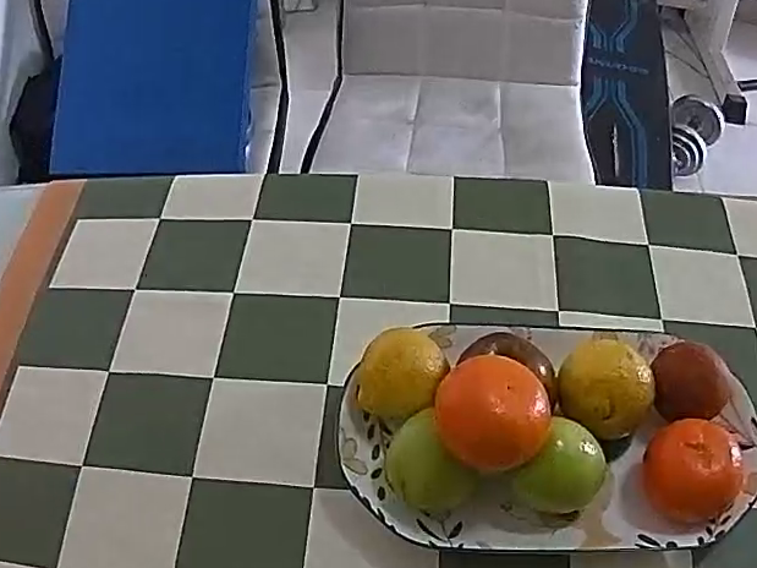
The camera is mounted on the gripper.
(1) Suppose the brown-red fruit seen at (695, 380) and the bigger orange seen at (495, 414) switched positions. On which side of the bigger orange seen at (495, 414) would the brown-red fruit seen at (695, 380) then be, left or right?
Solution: left
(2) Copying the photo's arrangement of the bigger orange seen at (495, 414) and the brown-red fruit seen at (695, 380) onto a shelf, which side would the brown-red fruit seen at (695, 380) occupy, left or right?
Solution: right
